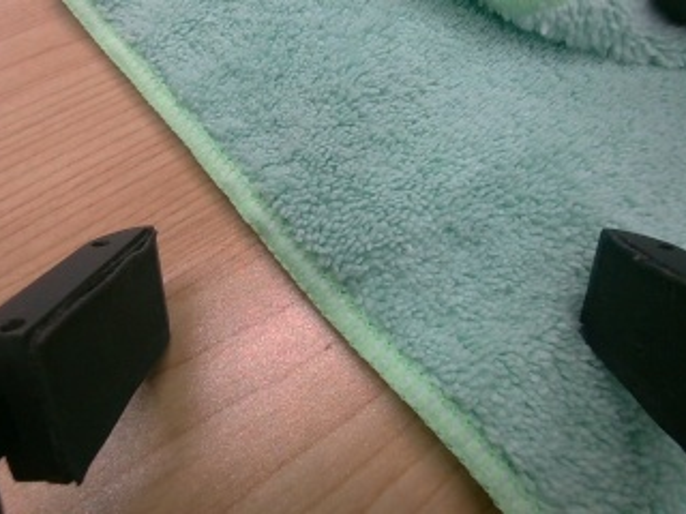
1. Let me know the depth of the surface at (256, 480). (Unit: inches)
around 3.4 in
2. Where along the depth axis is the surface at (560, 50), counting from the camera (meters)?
around 0.123 m
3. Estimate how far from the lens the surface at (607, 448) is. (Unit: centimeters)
around 8.0 cm
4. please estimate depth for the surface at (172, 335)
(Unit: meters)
around 0.098 m
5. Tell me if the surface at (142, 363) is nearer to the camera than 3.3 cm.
nope
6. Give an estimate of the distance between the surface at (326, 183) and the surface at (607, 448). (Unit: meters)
around 0.073 m
